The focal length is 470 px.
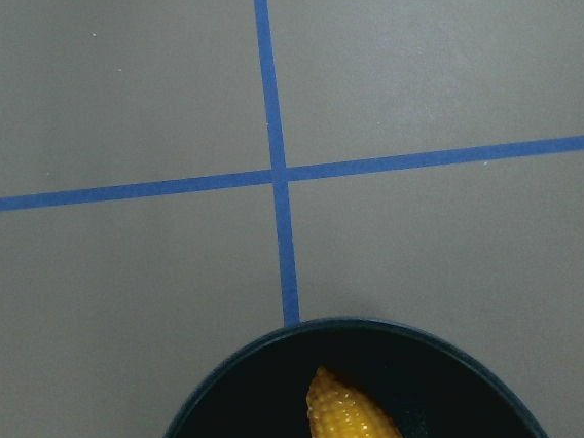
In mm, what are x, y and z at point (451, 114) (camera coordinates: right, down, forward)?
(110, -72, 327)

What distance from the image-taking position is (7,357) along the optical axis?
0.983 ft

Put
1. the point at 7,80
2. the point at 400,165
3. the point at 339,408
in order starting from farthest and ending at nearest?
the point at 7,80
the point at 400,165
the point at 339,408

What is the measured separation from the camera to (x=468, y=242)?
30.4 centimetres

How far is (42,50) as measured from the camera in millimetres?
359

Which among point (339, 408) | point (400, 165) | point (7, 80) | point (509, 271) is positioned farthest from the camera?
point (7, 80)

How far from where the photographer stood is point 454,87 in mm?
332

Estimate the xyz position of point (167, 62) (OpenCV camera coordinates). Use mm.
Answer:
(-93, -117, 350)

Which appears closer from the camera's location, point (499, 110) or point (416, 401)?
point (416, 401)

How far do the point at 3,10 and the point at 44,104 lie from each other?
9.9cm

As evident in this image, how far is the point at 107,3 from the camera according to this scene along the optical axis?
367mm

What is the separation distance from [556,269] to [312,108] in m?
0.188

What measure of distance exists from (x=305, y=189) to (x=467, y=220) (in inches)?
4.16

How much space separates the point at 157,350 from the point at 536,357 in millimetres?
228

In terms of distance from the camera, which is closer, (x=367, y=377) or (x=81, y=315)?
(x=367, y=377)

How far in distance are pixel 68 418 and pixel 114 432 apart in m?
0.031

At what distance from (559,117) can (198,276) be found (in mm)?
263

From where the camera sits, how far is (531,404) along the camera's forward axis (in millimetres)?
279

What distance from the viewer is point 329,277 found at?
303mm

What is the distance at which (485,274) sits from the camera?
29.9 cm

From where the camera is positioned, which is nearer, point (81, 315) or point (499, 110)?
point (81, 315)

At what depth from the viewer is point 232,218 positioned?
0.316 metres

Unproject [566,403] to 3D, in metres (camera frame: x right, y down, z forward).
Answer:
(0.157, 0.106, 0.277)
